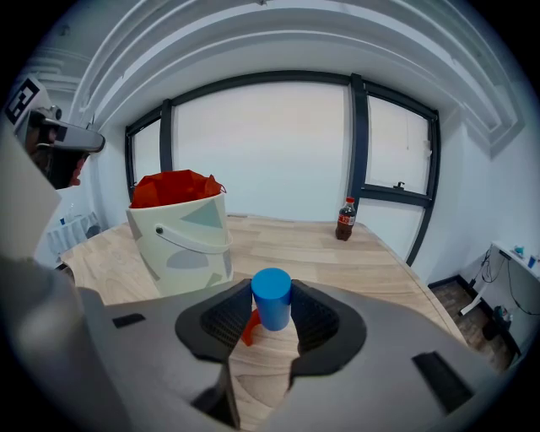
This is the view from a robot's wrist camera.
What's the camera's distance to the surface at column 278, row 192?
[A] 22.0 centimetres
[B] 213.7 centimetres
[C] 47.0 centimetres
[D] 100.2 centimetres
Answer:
D
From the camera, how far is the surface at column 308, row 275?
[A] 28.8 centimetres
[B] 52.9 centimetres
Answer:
A
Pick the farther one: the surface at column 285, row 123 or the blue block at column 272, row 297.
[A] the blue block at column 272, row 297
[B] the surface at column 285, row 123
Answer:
B
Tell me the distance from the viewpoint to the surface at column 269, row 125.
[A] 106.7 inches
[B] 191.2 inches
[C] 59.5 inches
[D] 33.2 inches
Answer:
D
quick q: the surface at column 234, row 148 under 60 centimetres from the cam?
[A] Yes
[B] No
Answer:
B
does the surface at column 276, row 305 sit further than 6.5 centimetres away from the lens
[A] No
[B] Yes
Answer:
B
